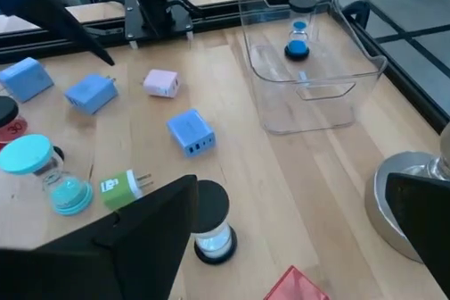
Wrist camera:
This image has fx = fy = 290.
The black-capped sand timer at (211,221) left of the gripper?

yep

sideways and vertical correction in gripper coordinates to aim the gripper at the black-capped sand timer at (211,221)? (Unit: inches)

2.3 inches left / 3.6 inches down

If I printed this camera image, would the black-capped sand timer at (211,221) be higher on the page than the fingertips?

nope

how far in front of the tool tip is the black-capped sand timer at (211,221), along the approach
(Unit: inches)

3.9 inches

